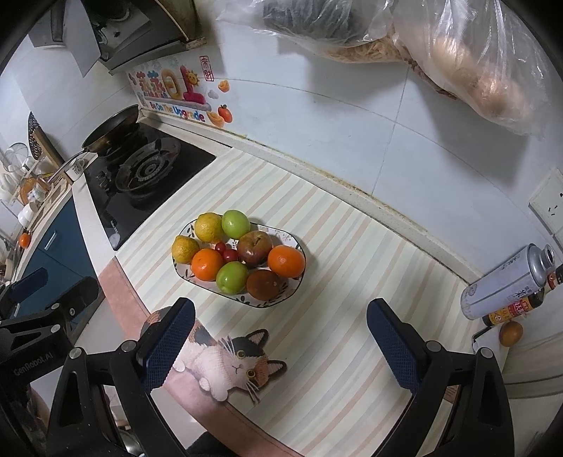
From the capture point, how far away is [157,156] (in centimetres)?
61.1

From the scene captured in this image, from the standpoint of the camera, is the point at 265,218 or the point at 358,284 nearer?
the point at 358,284

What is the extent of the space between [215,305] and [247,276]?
0.095 m

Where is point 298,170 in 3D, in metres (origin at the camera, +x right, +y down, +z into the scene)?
(0.046, -0.169, 0.516)

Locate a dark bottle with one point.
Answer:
(514,309)

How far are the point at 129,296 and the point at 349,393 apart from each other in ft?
1.646

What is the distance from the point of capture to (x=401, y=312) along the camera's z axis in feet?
1.161

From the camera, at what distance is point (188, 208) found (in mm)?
515

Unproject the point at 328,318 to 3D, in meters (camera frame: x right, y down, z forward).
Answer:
(0.087, 0.142, 0.366)

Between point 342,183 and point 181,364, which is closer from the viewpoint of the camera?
point 181,364

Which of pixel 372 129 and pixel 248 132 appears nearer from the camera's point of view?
pixel 372 129

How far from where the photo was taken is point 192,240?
1.320 ft

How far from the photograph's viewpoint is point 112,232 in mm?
500

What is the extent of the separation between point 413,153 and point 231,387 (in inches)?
19.91

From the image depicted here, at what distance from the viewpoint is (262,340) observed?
356mm

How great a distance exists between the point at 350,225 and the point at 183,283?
14.87 inches

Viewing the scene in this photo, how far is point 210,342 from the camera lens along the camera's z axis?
357 millimetres

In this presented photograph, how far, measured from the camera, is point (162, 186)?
0.564 metres

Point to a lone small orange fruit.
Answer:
(511,333)
